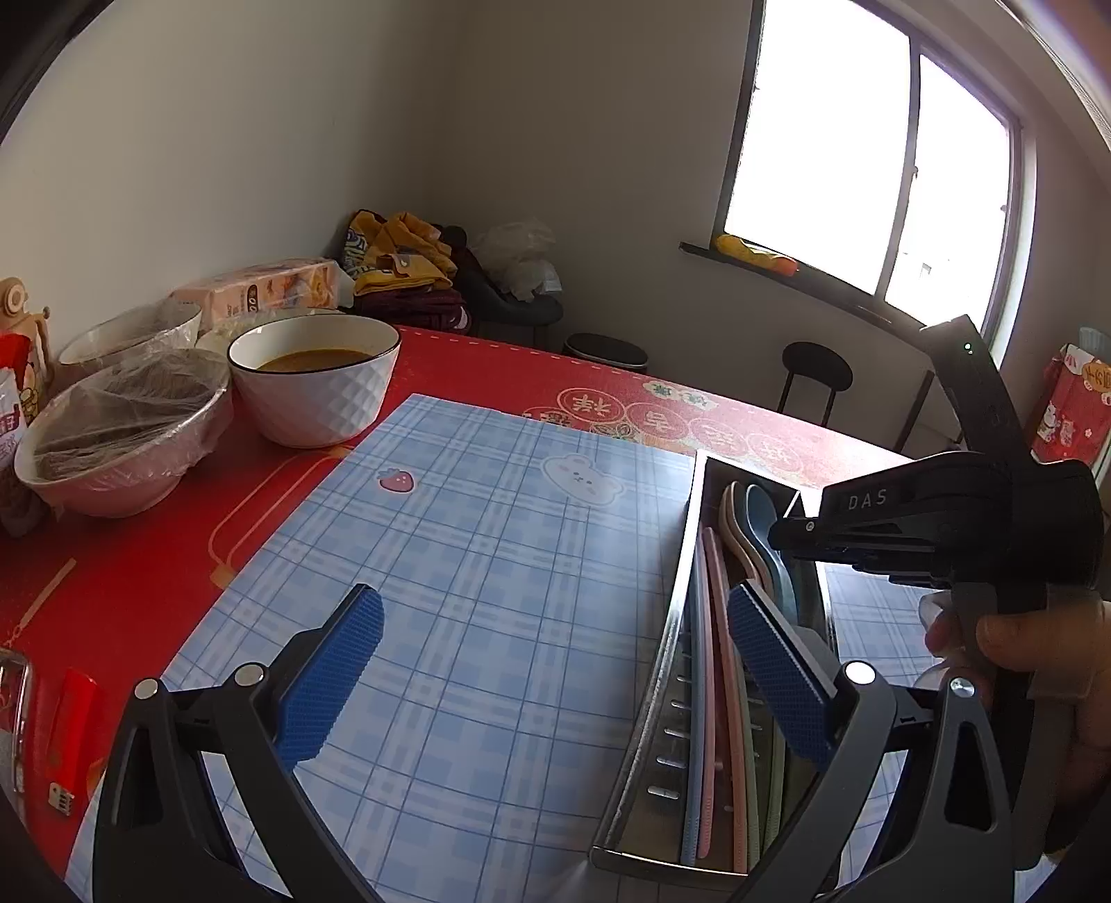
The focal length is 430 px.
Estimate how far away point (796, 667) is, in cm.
6.9
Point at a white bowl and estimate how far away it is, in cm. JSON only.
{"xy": [314, 409], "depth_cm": 26.5}
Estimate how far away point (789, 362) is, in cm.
113.5
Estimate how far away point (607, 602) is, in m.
0.229
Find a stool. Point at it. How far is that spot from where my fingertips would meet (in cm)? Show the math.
Where the fingertips would meet: pixel (551, 573), depth ≈ 13.1 cm
Stool: pixel (588, 346), depth ≈ 112.6 cm
Ahead = object depth − fingertip depth = 112.6 − 13.1 = 99.5 cm
Right of the fingertips ≈ 9.9 cm
Down from the fingertips ≈ -34.8 cm
Distance = √(ahead² + right² + down²) = √(99.5² + 9.9² + (-34.8)²) = 105.9 cm
